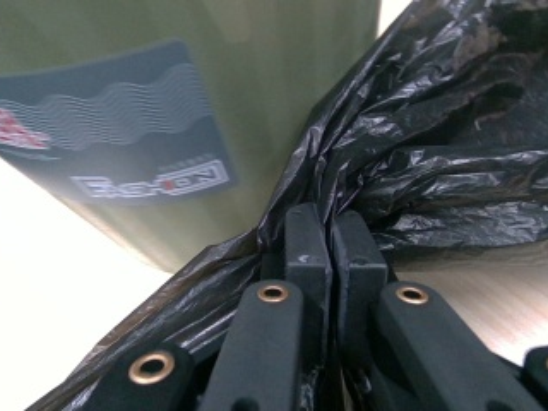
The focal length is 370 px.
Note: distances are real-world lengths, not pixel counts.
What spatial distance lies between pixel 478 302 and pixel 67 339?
0.182 metres

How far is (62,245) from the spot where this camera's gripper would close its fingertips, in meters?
0.158

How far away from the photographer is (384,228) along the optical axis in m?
0.108

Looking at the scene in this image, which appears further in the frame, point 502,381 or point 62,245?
point 62,245

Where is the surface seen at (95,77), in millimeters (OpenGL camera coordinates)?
(-41, 29, -85)

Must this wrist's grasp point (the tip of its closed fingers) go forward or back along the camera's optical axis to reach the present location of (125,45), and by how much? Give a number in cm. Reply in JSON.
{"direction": "back", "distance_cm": 3.1}

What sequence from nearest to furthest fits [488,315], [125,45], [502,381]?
[502,381] < [125,45] < [488,315]

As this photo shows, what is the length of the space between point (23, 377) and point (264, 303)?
0.515 feet

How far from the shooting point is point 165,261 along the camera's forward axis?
16.8 centimetres

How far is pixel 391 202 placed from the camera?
0.102 metres

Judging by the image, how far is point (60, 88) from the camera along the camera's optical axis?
8.6 centimetres

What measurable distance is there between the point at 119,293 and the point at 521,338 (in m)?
0.175

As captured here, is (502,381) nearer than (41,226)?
Yes

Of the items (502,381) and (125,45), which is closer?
(502,381)

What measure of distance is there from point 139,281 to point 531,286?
0.174 meters

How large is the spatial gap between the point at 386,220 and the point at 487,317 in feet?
0.259

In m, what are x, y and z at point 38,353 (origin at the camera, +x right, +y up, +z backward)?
(-0.107, -0.068, -0.171)

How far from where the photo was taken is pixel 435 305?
2.57 inches

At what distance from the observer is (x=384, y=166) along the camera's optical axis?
10.5 centimetres

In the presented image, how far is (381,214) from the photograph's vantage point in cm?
10.6

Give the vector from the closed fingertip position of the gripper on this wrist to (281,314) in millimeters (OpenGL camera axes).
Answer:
(-10, -12, 48)

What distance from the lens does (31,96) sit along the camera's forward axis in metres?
0.087

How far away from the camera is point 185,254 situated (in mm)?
159

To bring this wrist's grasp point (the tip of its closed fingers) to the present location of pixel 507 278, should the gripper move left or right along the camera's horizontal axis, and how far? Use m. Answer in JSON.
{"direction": "right", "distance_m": 0.087}

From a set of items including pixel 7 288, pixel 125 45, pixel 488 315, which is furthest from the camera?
pixel 7 288

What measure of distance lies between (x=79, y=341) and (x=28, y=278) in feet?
0.173

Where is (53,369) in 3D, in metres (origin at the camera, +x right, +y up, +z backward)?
(-0.097, -0.072, -0.166)
